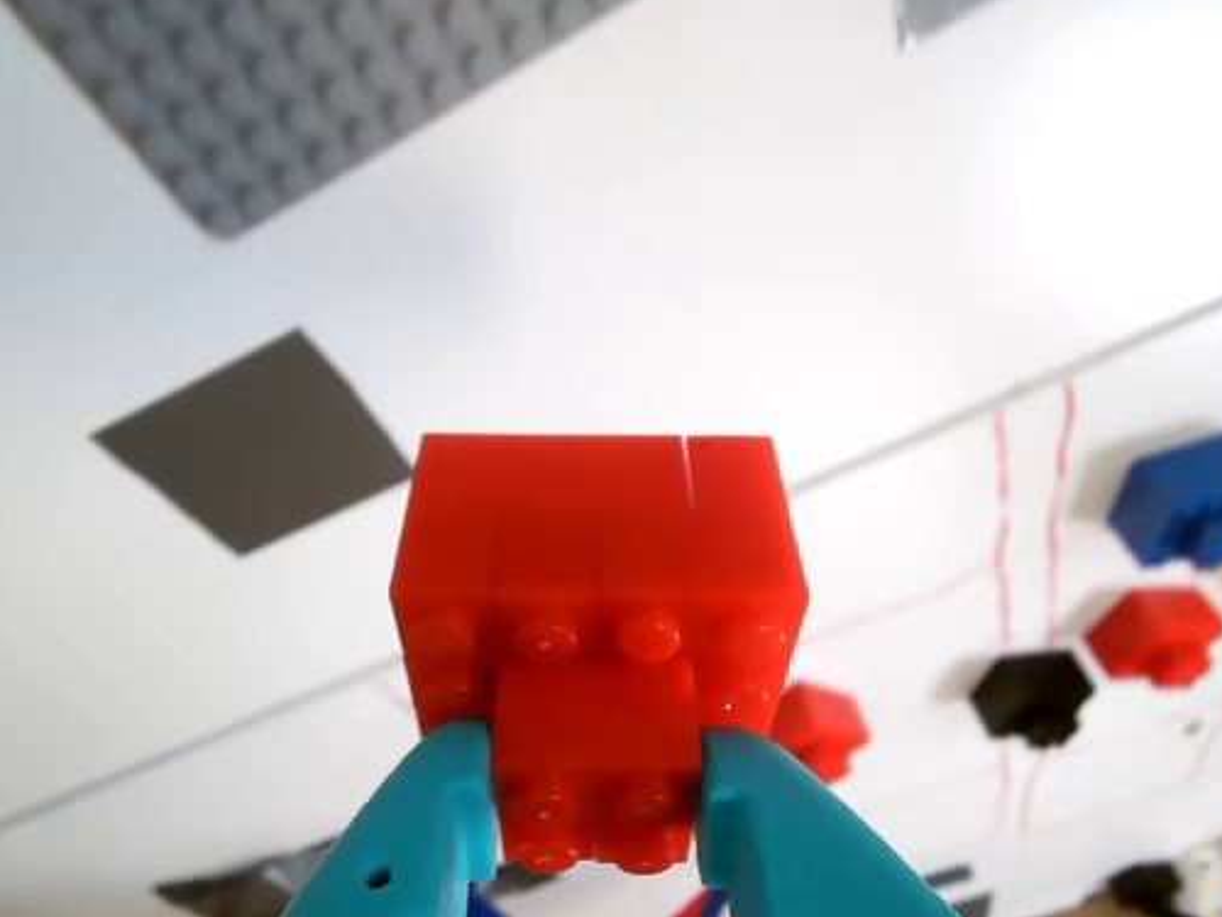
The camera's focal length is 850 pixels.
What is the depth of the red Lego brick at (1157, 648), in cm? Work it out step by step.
True size ≈ 3.3 cm
Edge pixels: (1157, 590), (1157, 683)
Size in pixels = 683 − 590 = 93 px
Depth = focal length × true size / size in pixels = 850 × 3.3 / 93 = 30.2 cm
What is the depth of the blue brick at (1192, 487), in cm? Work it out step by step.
True size ≈ 3.5 cm
Edge pixels: (1192, 443), (1192, 561)
Size in pixels = 561 − 443 = 118 px
Depth = focal length × true size / size in pixels = 850 × 3.5 / 118 = 25.2 cm
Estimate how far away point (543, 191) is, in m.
0.16
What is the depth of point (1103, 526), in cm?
26.5
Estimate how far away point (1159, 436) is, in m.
0.24
